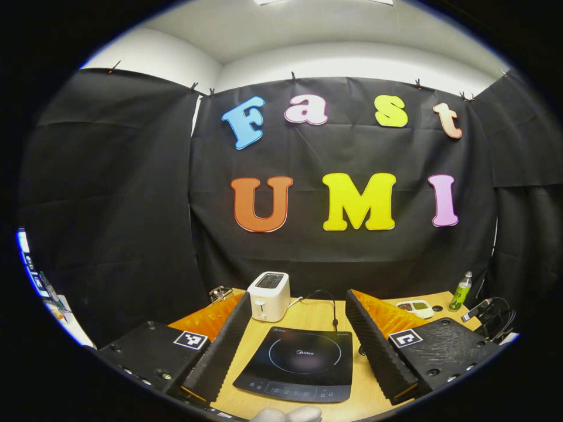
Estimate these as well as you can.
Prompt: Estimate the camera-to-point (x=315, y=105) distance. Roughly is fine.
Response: I'd estimate 80 cm.

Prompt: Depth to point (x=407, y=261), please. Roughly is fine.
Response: About 71 cm from the camera.

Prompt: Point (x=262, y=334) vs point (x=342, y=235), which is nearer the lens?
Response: It looks like point (x=262, y=334) is nearer.

